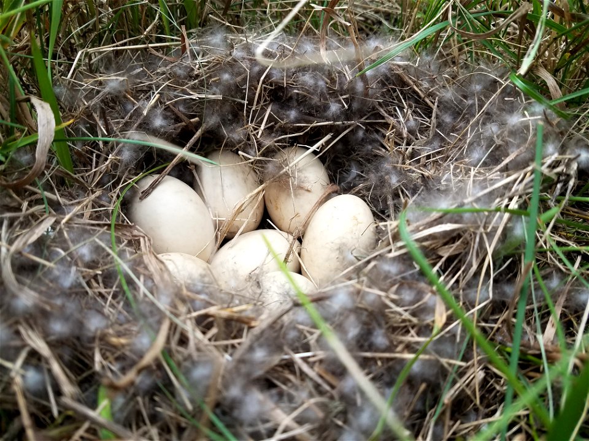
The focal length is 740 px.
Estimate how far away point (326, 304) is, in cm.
35.3
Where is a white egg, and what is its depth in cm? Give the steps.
Pixel: (337, 237)
Edge pixels: (310, 278), (363, 201)
Span in pixels = sqrt((363 - 310)^2 + (278 - 201)^2) = 93 px
Physical span ≈ 5.3 cm
Depth = focal length * physical span / span in pixels = 740 * 5.3 / 93 = 42.2 cm
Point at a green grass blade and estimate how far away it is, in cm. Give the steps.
Pixel: (467, 320)
Edge pixels: (399, 217), (546, 425)
Span in pixels = sqrt((546 - 399)^2 + (425 - 217)^2) = 255 px
Physical span ≈ 10.8 cm
Depth = focal length * physical span / span in pixels = 740 * 10.8 / 255 = 31.3 cm
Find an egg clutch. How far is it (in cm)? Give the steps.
Pixel: (235, 217)
Edge pixels: (129, 218), (375, 233)
Span in pixels = sqrt((375 - 129)^2 + (233 - 218)^2) = 246 px
Physical span ≈ 14.4 cm
Depth = focal length * physical span / span in pixels = 740 * 14.4 / 246 = 43.3 cm
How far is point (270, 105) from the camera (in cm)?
45.4
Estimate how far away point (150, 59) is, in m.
0.462
